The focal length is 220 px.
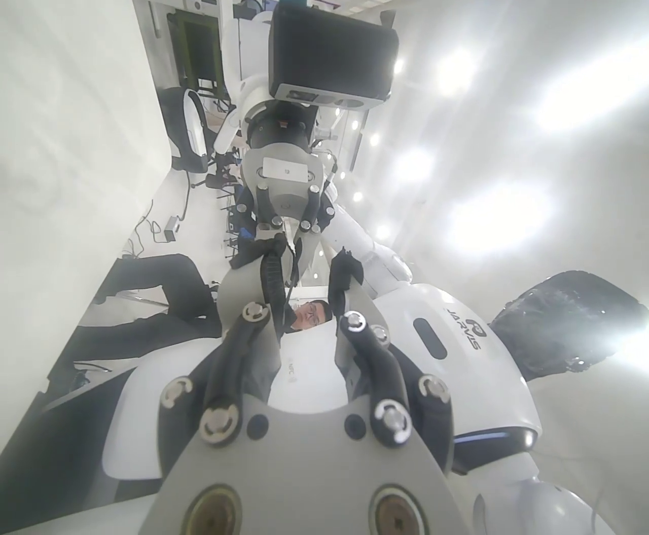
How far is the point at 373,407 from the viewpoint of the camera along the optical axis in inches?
2.72

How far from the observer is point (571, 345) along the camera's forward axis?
365mm

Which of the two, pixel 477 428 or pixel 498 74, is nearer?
pixel 477 428

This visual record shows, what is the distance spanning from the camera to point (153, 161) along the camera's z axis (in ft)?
1.551

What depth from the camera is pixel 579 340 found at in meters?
0.366

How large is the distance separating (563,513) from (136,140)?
2.551 ft

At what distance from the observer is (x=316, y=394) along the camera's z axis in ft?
0.973

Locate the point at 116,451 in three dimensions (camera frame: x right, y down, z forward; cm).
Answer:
(-22.4, 21.2, 25.8)

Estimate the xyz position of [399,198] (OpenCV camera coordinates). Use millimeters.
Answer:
(1706, -1306, 4391)

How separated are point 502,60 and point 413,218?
6.964 ft

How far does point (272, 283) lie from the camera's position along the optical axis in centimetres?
12.8

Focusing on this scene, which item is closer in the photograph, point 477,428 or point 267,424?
point 267,424

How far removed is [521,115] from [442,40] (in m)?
1.886

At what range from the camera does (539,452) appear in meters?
2.318

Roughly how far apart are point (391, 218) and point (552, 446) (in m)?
3.816

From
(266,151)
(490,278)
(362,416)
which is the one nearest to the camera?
(362,416)

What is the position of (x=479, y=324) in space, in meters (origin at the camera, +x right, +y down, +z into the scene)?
(0.271, 0.095, 0.366)

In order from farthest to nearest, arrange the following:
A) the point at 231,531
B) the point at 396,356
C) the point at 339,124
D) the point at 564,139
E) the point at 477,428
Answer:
the point at 339,124, the point at 564,139, the point at 477,428, the point at 396,356, the point at 231,531

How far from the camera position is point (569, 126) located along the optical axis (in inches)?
79.88

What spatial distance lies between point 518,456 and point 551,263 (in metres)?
2.884

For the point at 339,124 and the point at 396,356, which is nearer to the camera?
the point at 396,356

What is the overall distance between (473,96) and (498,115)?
501mm

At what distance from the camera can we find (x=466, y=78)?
2.943m
